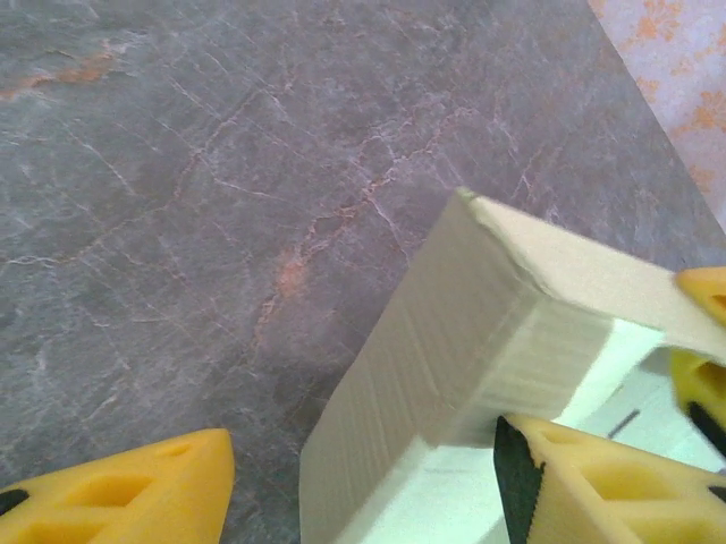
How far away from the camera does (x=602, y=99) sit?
17.48 inches

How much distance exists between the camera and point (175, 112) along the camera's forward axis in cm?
16.6

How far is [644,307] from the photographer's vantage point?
0.334 feet

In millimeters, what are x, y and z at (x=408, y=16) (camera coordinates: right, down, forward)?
(33, -167, 288)

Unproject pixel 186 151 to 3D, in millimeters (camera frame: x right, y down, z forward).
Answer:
(-63, -45, 163)

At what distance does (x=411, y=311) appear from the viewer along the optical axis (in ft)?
0.36

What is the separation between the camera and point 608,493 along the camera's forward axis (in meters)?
0.07

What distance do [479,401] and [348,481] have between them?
0.05 meters

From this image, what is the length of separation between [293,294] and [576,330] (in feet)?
0.35

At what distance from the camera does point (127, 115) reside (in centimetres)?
15.6

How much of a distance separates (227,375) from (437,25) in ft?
0.91

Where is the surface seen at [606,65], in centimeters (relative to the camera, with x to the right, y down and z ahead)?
(27.7, -23.2, 49.2)

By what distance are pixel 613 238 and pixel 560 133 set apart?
0.09 m

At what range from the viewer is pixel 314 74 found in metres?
0.22

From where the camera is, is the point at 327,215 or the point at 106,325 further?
the point at 327,215

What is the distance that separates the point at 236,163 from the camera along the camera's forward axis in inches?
6.84

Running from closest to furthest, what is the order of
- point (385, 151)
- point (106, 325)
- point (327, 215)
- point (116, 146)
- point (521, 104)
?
point (106, 325)
point (116, 146)
point (327, 215)
point (385, 151)
point (521, 104)

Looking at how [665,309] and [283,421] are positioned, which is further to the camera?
[283,421]

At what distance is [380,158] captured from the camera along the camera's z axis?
0.22 metres

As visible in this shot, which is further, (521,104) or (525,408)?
(521,104)

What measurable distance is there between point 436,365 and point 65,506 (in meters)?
0.07

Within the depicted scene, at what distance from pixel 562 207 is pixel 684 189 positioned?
285 millimetres

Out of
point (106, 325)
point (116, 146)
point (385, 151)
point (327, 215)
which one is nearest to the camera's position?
point (106, 325)
